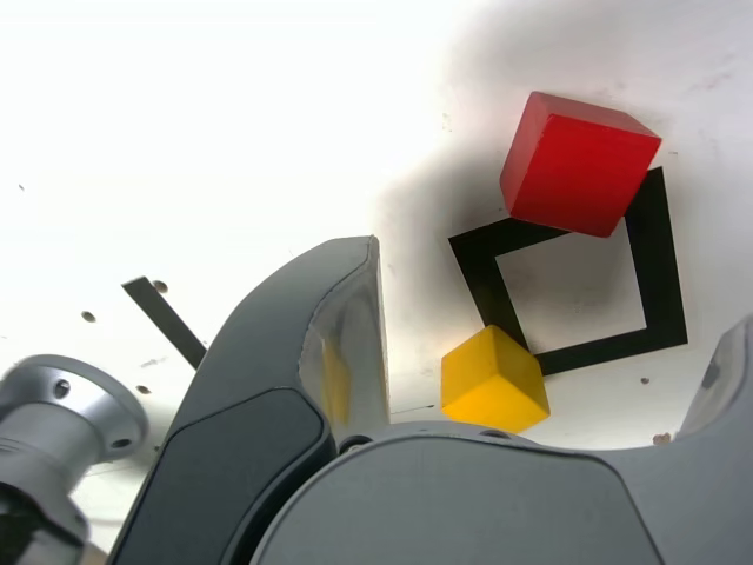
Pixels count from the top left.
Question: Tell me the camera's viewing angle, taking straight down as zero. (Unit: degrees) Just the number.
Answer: 34

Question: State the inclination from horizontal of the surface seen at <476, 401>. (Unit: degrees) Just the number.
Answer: 1

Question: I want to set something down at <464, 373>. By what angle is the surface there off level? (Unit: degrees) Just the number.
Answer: 84

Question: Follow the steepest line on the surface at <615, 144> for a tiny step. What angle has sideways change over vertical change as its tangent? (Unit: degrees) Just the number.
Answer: 88

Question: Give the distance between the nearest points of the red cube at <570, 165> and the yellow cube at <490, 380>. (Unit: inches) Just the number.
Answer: 3.2

